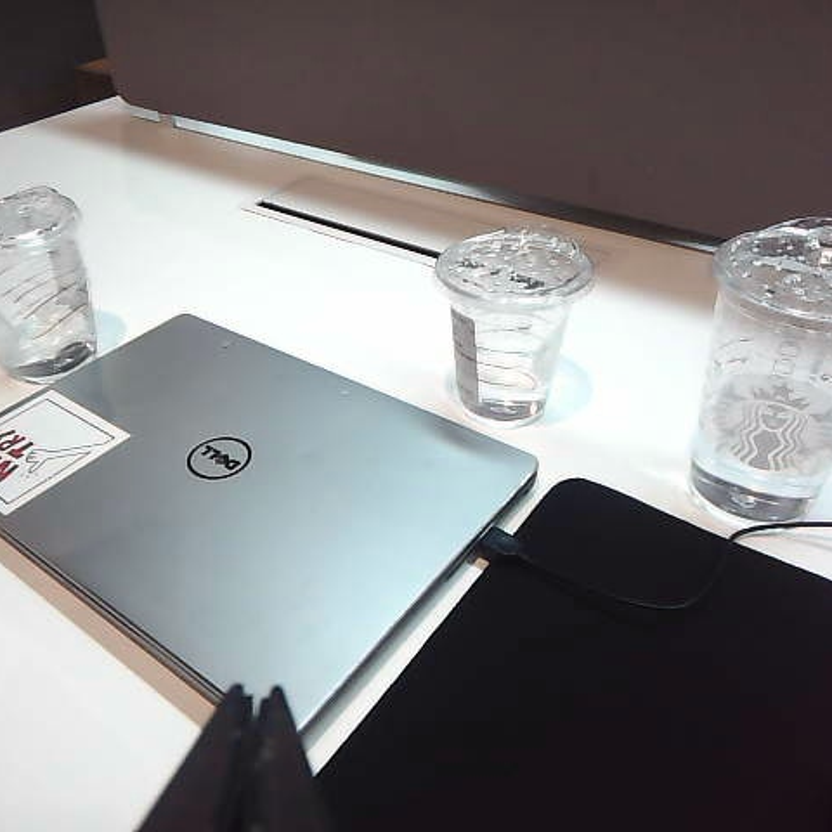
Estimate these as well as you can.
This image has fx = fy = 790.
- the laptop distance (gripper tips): 0.359 meters
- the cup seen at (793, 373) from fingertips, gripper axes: right: 0.222 meters, down: 0.099 meters and forward: 0.274 meters
